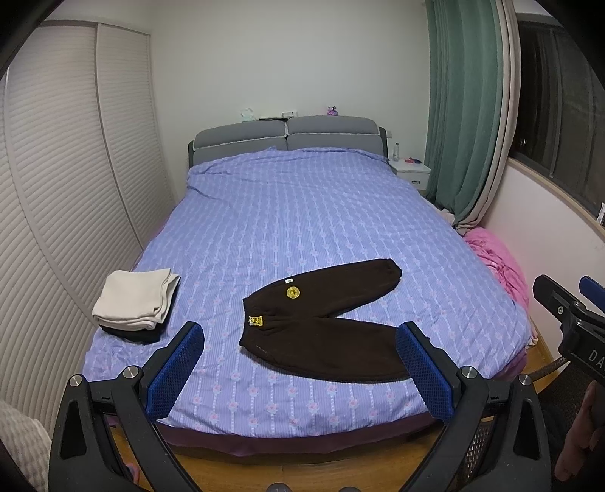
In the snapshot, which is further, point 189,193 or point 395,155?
point 395,155

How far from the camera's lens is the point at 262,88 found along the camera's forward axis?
5.827 feet

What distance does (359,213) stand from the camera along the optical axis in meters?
1.167

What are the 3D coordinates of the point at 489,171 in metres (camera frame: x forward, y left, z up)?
(1.214, -1.410, 0.637)

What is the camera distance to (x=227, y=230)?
1.064m

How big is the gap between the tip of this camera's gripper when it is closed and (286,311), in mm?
579

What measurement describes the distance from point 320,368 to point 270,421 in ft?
0.636

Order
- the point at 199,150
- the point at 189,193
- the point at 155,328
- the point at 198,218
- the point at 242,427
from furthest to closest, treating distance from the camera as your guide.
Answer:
1. the point at 199,150
2. the point at 189,193
3. the point at 198,218
4. the point at 155,328
5. the point at 242,427

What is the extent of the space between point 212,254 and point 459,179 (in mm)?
2020

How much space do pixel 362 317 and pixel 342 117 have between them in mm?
1941

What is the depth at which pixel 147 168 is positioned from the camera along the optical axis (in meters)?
1.749

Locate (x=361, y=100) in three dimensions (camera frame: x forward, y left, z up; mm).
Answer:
(1872, -601, 1560)

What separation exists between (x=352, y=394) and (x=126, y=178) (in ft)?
6.857

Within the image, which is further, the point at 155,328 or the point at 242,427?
the point at 155,328

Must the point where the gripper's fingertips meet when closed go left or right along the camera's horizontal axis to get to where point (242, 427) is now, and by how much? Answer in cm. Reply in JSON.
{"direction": "left", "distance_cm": 14.7}

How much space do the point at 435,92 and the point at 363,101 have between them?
0.793 meters

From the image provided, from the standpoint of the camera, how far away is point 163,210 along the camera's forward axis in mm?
2121

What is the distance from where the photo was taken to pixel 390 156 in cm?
222.1

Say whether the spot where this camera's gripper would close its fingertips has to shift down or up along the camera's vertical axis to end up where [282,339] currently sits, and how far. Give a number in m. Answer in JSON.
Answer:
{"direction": "down", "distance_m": 0.197}

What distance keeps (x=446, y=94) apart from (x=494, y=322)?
2.049 meters

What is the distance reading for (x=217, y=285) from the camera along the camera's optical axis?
789 millimetres

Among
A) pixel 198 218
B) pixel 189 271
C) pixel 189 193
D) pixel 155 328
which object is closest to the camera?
pixel 155 328

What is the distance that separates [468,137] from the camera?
4.480 ft

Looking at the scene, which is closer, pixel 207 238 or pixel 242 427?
pixel 242 427

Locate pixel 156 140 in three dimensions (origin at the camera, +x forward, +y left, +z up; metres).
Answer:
(1.845, 1.512, 1.208)

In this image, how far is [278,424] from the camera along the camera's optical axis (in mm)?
465

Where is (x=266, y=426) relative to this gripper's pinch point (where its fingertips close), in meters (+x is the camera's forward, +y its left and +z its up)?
(0.331, 0.086, -0.391)
